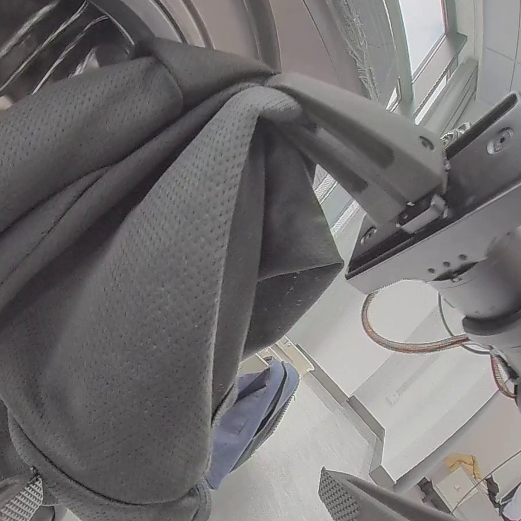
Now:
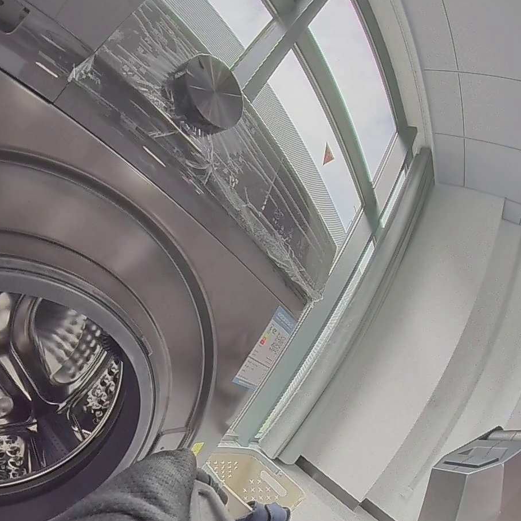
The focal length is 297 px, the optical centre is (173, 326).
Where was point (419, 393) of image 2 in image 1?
[423, 303]
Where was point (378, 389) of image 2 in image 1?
[383, 290]
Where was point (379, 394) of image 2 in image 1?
[383, 295]
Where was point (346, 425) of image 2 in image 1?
[346, 320]
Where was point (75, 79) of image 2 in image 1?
out of view
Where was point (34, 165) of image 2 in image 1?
out of view
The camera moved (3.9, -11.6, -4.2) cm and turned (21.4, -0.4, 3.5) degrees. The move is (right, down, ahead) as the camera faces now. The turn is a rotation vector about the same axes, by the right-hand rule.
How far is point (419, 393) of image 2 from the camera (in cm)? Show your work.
Same point in image 1: (423, 303)
Lens distortion: too large to triangulate
Estimated depth ≈ 171.5 cm
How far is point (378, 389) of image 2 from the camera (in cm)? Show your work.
Same point in image 1: (383, 290)
Lens distortion: too large to triangulate
Estimated depth ≈ 189.7 cm
